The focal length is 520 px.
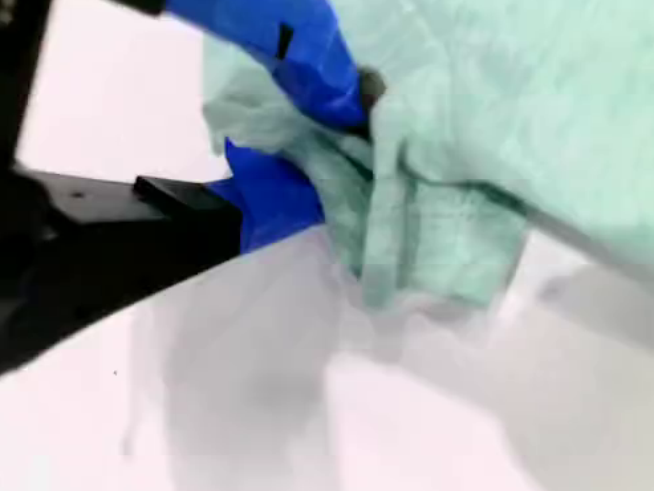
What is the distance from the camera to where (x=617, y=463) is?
0.08m

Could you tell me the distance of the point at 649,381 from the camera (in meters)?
0.08

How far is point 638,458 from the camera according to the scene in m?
0.08

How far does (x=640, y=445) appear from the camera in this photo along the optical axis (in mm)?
80
